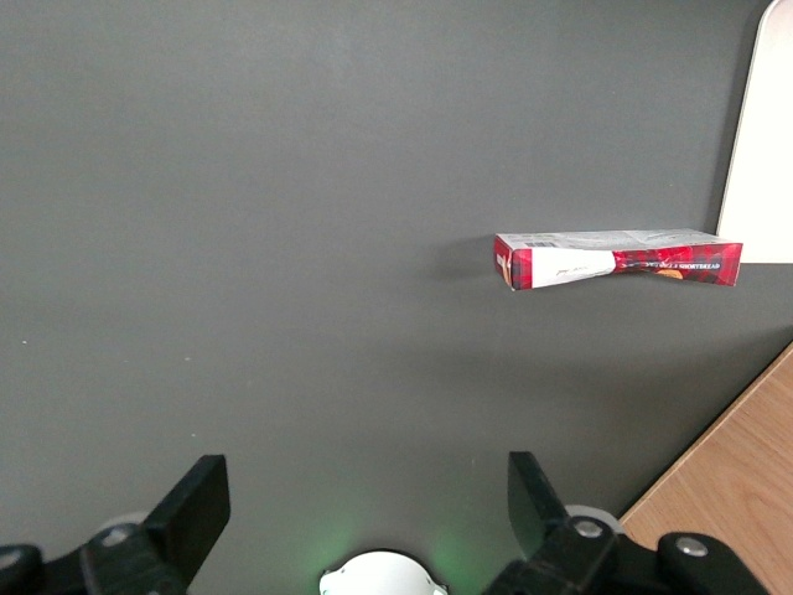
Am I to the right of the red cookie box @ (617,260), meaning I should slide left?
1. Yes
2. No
2.
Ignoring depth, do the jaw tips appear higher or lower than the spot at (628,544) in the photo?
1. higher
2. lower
1.
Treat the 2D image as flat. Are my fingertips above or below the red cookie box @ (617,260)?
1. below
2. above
1.
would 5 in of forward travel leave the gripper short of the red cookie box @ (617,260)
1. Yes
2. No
1.
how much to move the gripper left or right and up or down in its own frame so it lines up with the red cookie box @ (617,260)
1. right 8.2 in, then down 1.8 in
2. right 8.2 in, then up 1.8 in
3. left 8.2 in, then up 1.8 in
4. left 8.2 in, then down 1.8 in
2.
